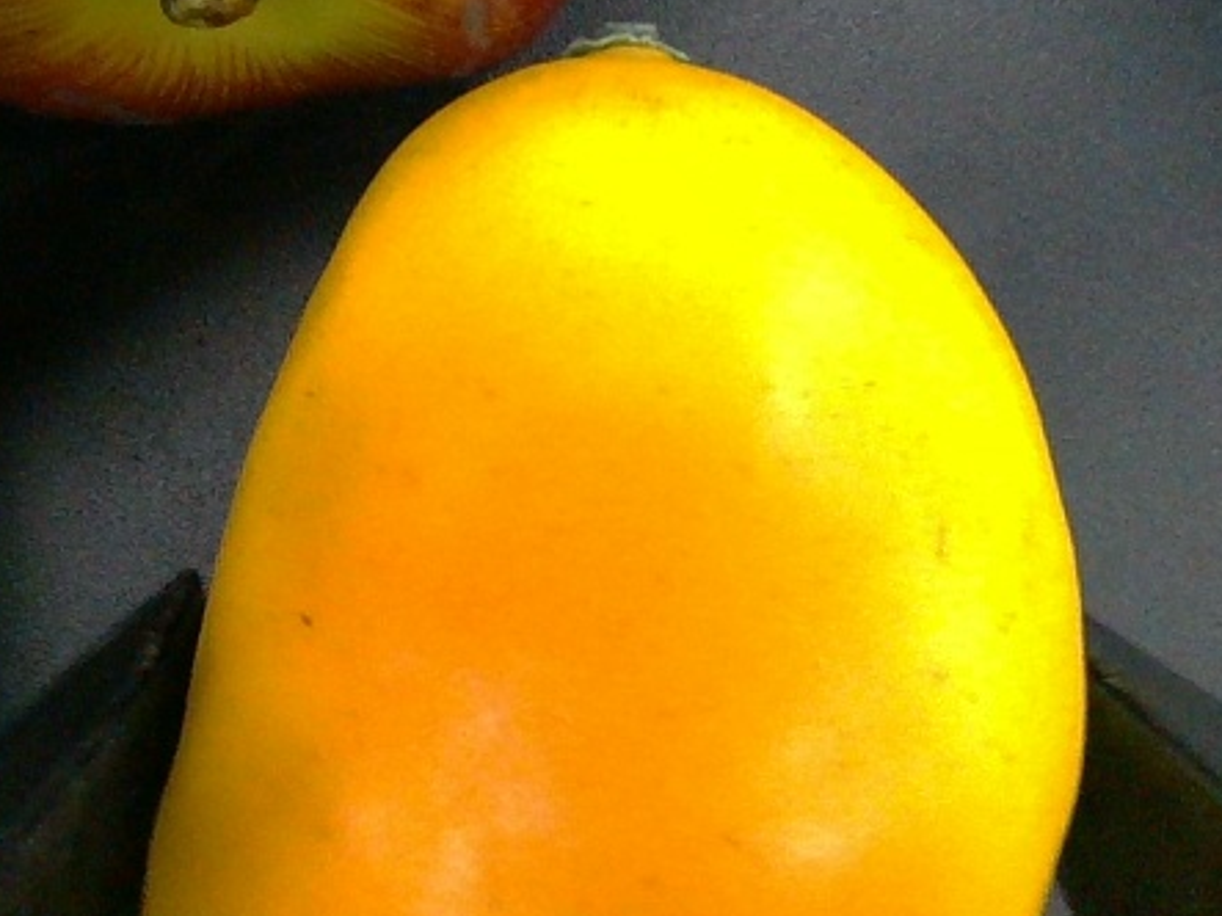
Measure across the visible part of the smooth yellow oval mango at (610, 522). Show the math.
Physical span ≈ 5.7 cm
Edge pixels: (230, 522), (1066, 522)
Span in pixels = 1066 − 230 = 836 px
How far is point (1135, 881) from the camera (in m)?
0.080
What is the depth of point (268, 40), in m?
0.082
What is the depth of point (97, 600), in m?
0.111
